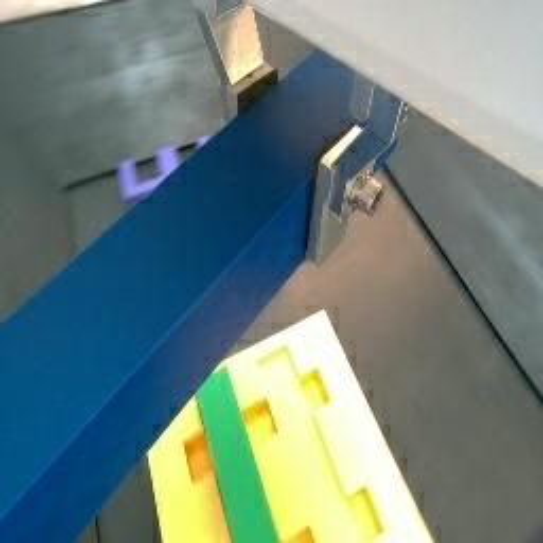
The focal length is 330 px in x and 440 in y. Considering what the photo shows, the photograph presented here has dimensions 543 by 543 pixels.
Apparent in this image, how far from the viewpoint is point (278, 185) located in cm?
11.8

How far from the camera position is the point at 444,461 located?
0.388m

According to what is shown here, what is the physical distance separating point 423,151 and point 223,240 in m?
0.565

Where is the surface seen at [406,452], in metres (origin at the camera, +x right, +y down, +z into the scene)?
(0.167, 0.159, 0.391)

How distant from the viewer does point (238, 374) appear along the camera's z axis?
1.224 feet

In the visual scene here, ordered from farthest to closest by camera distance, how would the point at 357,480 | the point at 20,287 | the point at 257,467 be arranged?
the point at 20,287, the point at 357,480, the point at 257,467

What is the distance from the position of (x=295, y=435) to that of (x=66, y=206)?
1.515ft

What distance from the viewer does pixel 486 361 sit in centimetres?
44.4

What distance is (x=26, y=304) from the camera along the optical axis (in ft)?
0.326

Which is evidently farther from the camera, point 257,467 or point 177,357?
point 257,467

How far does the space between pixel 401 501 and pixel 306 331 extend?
0.530 feet

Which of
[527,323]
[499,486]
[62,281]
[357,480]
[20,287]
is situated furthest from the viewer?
[527,323]

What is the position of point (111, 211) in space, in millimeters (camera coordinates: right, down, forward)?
(-254, -78, 546)

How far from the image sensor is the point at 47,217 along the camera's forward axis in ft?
1.642

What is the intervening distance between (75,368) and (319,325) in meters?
0.334

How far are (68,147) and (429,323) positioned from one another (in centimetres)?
60.4

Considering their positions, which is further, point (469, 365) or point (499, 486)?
point (469, 365)

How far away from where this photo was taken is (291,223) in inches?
4.90

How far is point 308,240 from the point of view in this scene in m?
0.140

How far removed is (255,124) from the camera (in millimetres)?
132

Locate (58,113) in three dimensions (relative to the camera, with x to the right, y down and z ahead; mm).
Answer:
(-336, -196, 534)

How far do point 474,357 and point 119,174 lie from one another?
596 millimetres
